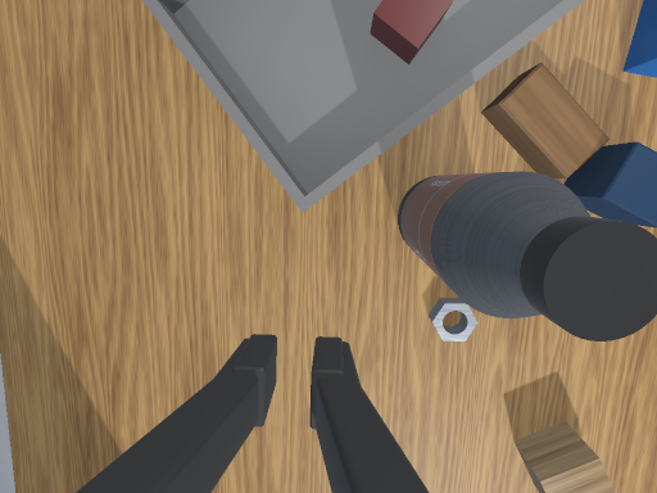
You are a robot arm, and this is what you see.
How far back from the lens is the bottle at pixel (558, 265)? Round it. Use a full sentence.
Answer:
The image puts the bottle at pixel (558, 265) at a depth of 0.09 metres.
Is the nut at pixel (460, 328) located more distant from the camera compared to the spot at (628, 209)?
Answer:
yes
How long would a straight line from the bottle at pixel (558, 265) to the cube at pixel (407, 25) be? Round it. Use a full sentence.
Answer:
The bottle at pixel (558, 265) and the cube at pixel (407, 25) sit about 0.17 metres from each other.
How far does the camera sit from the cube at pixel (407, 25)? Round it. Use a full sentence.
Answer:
The z-distance from the camera to the cube at pixel (407, 25) is 0.21 metres.
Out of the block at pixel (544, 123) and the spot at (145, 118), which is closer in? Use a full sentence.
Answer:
Of the block at pixel (544, 123) and the spot at (145, 118), the camera is closer to the block at pixel (544, 123).
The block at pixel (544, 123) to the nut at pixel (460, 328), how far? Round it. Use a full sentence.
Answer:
The Euclidean distance from the block at pixel (544, 123) to the nut at pixel (460, 328) measures 0.13 metres.
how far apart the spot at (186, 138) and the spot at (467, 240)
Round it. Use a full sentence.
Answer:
A string stretched from the spot at (186, 138) to the spot at (467, 240) would measure 0.20 metres.
